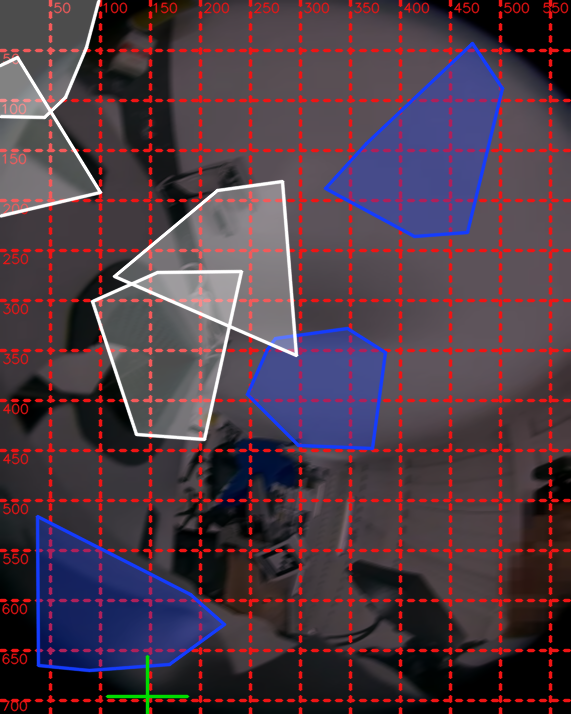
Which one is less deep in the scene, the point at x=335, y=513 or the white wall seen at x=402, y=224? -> The white wall seen at x=402, y=224.
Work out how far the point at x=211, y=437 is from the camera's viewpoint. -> 10.4 ft.
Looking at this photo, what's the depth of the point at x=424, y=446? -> 6.1 ft.
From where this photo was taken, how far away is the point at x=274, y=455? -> 0.9 ft.
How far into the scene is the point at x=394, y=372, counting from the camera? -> 2.6 ft.
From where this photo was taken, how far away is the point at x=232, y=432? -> 12.3 ft.
